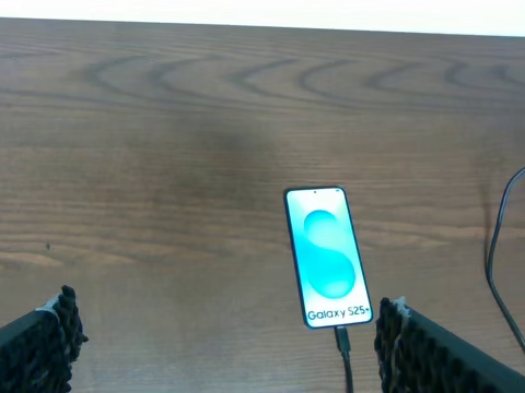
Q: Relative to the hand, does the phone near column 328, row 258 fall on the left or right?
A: right
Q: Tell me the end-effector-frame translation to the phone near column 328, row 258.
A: right by 107mm, down by 164mm, forward by 255mm
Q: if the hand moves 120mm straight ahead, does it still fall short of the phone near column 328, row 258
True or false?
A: true
